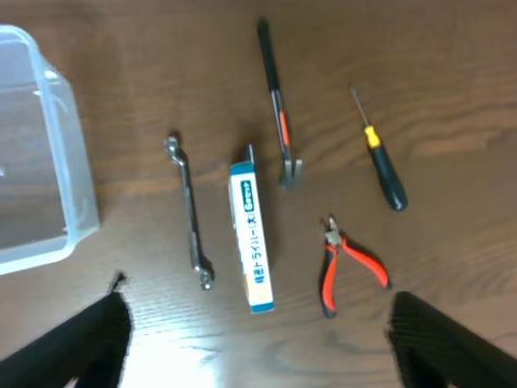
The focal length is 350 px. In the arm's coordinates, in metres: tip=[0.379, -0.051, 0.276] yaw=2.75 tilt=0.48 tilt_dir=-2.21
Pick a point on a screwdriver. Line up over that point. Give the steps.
Screwdriver: at (379, 162)
Spot straight below the gripper: (224, 234)
Error right in the picture ~ 0.169 m
Error up in the picture ~ 0.080 m
Picture right, in the arm's axes = (cos(yaw), sin(yaw)) = (cos(2.75), sin(2.75)) = (-0.924, 0.382)
Picture up, in the arm's axes = (-sin(yaw), cos(yaw)) = (-0.382, -0.924)
Move = error right * picture right + error up * picture up = 0.169 * (-0.924, 0.382) + 0.080 * (-0.382, -0.924) = (-0.187, -0.009) m
Goal = tip + move = (0.379, -0.051) + (-0.187, -0.009) = (0.192, -0.060) m
Distance to move = sqrt((-0.187)**2 + (-0.009)**2) = 0.187 m
Lined up already (within 0.02 m)? 0.187 >= 0.02, so no
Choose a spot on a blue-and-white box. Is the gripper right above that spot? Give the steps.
Blue-and-white box: at (250, 233)
Spot straight below the gripper: (224, 234)
Error right in the picture ~ 0.020 m
Error up in the picture ~ 0.006 m
Picture right, in the arm's axes = (cos(yaw), sin(yaw)) = (cos(2.75), sin(2.75)) = (-0.924, 0.382)
Picture up, in the arm's axes = (-sin(yaw), cos(yaw)) = (-0.382, -0.924)
Move = error right * picture right + error up * picture up = 0.020 * (-0.924, 0.382) + 0.006 * (-0.382, -0.924) = (-0.021, 0.002) m
Goal = tip + move = (0.379, -0.051) + (-0.021, 0.002) = (0.358, -0.049) m
Distance to move = sqrt((-0.021)**2 + 0.002**2) = 0.021 m
Lined up (within 0.02 m)? 0.021 >= 0.02, so no
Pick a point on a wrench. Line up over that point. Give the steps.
Wrench: at (189, 210)
Spot straight below the gripper: (224, 234)
Error right in the picture ~ -0.038 m
Error up in the picture ~ 0.024 m
Picture right, in the arm's axes = (cos(yaw), sin(yaw)) = (cos(2.75), sin(2.75)) = (-0.924, 0.382)
Picture up, in the arm's axes = (-sin(yaw), cos(yaw)) = (-0.382, -0.924)
Move = error right * picture right + error up * picture up = -0.038 * (-0.924, 0.382) + 0.024 * (-0.382, -0.924) = (0.026, -0.037) m
Goal = tip + move = (0.379, -0.051) + (0.026, -0.037) = (0.405, -0.088) m
Distance to move = sqrt(0.026**2 + (-0.037)**2) = 0.045 m
Lined up already (within 0.02 m)? 0.045 >= 0.02, so no
